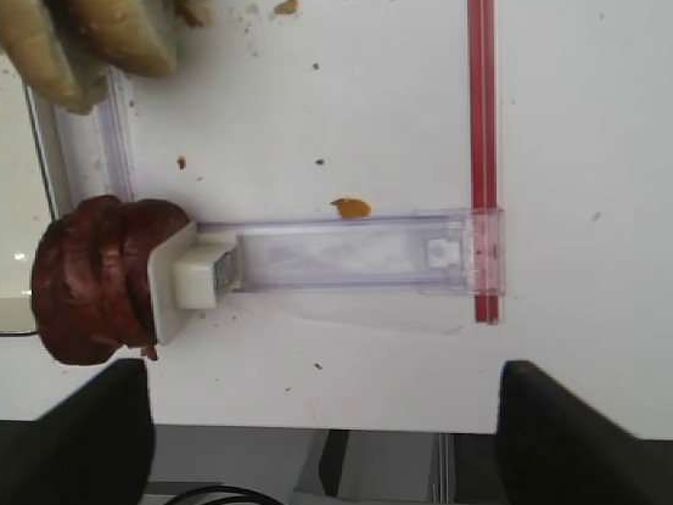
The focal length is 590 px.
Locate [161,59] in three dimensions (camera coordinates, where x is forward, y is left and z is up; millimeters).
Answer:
(207, 61, 68)

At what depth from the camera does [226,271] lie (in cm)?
25.4

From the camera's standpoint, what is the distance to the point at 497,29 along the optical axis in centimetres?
23.6

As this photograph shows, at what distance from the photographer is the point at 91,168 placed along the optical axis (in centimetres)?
27.6

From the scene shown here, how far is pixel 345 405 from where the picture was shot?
0.960ft

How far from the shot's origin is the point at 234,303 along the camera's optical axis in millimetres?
286

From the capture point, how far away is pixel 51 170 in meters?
0.27

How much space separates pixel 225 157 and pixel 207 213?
0.03 meters

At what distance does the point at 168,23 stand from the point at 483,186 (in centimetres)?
14.5

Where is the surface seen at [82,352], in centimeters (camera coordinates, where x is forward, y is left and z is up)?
(23.4, 10.0, -3.9)

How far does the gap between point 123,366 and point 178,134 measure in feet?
0.57

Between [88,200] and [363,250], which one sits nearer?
[88,200]

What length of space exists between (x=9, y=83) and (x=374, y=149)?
168mm

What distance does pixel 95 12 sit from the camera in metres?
0.18

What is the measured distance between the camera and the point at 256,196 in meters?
0.27

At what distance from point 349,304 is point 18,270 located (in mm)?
165

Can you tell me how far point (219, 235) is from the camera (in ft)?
0.89

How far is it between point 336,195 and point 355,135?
0.03 meters

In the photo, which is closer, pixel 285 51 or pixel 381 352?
pixel 285 51

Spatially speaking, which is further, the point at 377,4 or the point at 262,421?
the point at 262,421

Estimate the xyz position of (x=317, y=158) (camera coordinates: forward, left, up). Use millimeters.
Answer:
(260, 9, 41)

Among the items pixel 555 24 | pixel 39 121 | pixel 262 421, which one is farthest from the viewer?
pixel 262 421

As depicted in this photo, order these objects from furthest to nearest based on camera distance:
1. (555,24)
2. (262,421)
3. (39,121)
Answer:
1. (262,421)
2. (39,121)
3. (555,24)
